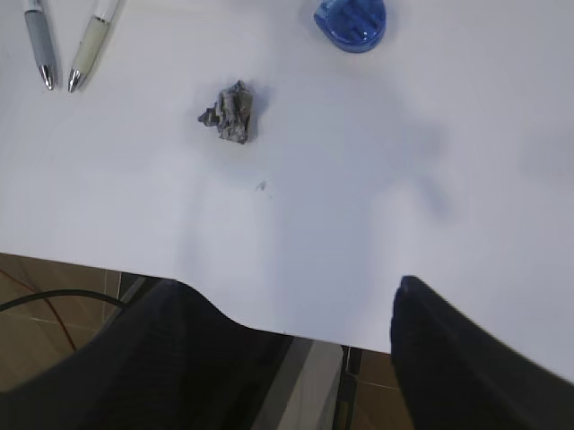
From the jaws, the blue sharpener is off to the right as seen in the photo.
In the image, the sideways direction toward the paper ball for the gripper is left.
Considering only the image's vertical axis, the way the paper ball lies from the blue sharpener is down.
